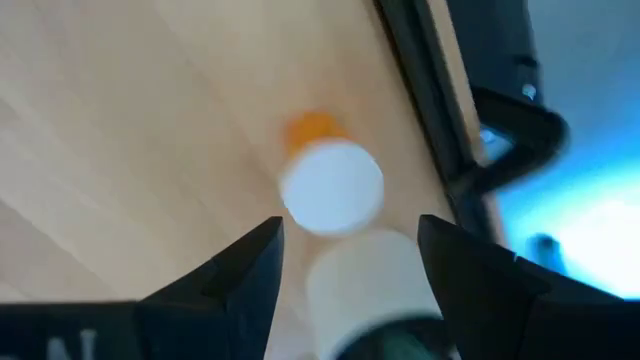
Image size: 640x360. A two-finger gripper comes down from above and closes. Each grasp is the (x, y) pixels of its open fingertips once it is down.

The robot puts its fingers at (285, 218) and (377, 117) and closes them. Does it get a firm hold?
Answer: Yes

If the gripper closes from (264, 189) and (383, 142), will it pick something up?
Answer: Yes

